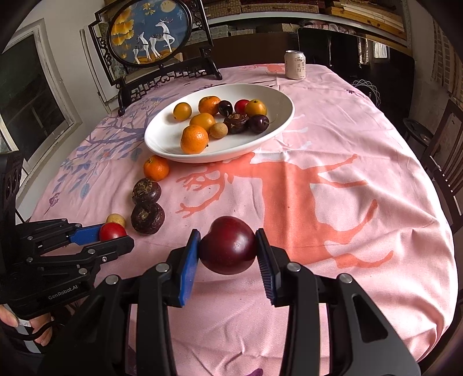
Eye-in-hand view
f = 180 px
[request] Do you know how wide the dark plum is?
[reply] About 35 millimetres.
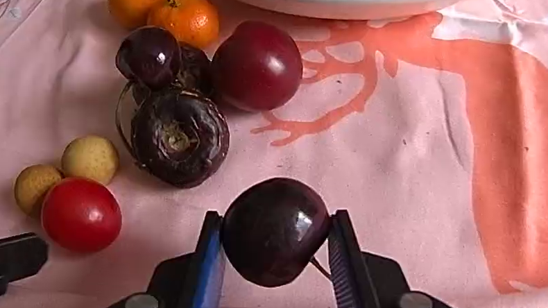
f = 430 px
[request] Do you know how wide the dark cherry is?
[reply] About 31 millimetres.
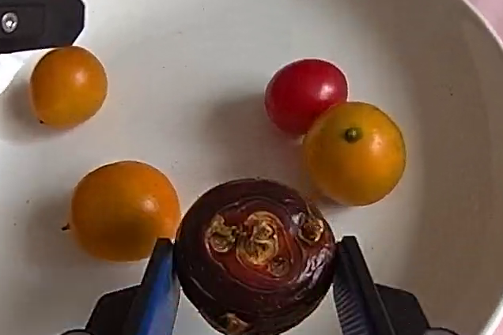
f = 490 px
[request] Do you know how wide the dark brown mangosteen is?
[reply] About 38 millimetres.
